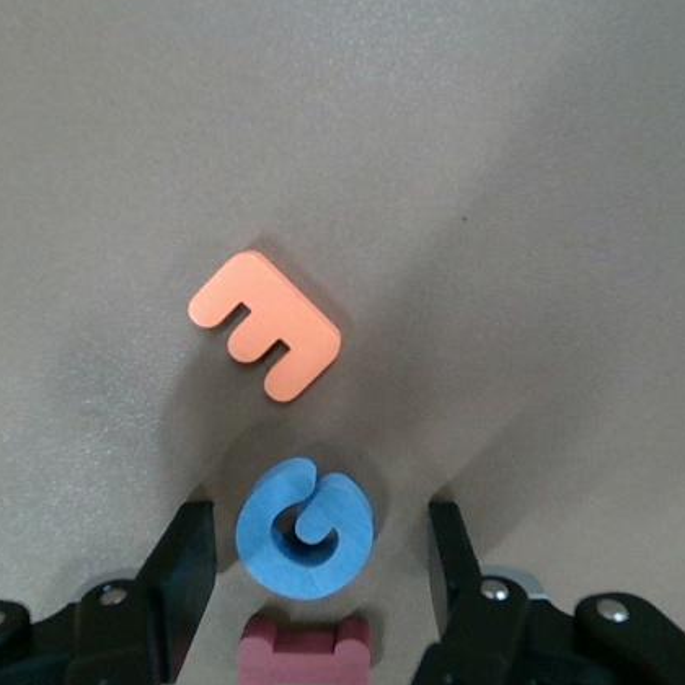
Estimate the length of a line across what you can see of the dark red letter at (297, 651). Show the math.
True span ≈ 3.2 cm
Opposite edges: (238, 651), (371, 651)
Span in pixels = 371 - 238 = 133 px
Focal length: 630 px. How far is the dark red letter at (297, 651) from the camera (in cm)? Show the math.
Distance = focal length · true span / span in pixels = 630 · 3.2 / 133 = 15.2 cm
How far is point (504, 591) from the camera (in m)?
0.111
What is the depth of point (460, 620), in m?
0.104
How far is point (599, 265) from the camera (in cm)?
14.2
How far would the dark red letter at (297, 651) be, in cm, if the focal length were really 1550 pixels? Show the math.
Distance = focal length · true span / span in pixels = 1550 · 3.2 / 133 = 37.3 cm
